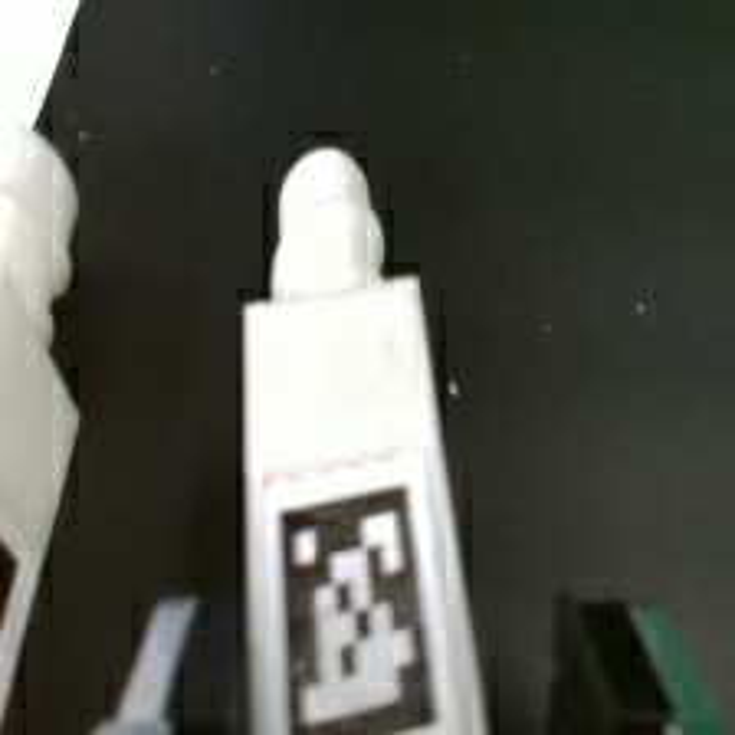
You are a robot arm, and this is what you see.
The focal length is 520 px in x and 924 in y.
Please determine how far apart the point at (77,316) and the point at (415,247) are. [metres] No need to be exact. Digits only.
0.08
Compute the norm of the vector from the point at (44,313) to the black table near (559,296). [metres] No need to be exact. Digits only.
0.11
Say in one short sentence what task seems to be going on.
The gripper seems to be lining up with a white object that has a black-and-white marker on it, perhaps to pick it up.
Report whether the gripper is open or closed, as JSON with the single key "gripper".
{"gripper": "open"}
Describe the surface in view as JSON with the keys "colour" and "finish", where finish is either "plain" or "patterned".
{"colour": "black", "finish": "plain"}
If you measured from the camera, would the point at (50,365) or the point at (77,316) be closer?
point at (50,365)
